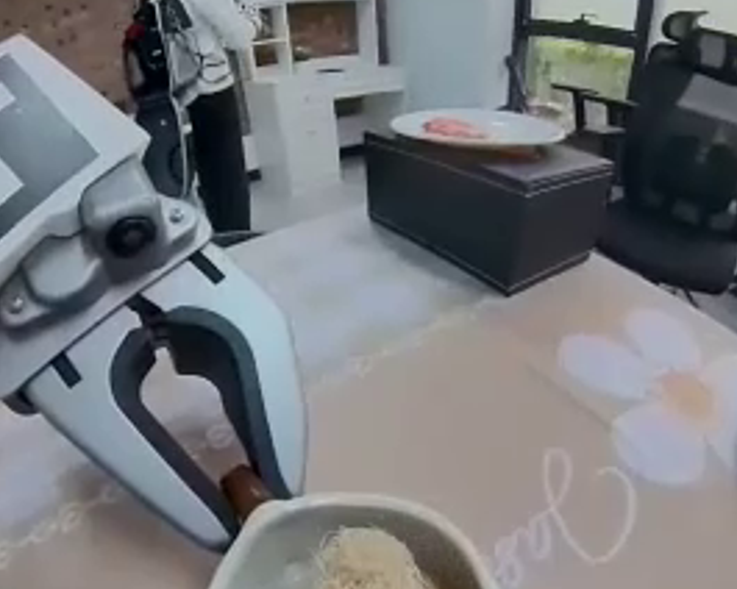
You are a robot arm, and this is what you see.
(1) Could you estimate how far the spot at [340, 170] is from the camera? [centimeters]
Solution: roughly 303.6 cm
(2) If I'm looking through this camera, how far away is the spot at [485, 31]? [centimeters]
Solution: roughly 252.6 cm
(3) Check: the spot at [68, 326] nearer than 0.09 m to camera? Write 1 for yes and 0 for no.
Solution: 0
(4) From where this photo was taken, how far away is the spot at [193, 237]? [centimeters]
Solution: roughly 16.0 cm
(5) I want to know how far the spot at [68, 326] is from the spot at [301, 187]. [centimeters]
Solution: roughly 293.2 cm
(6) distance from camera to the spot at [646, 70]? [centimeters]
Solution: roughly 151.1 cm
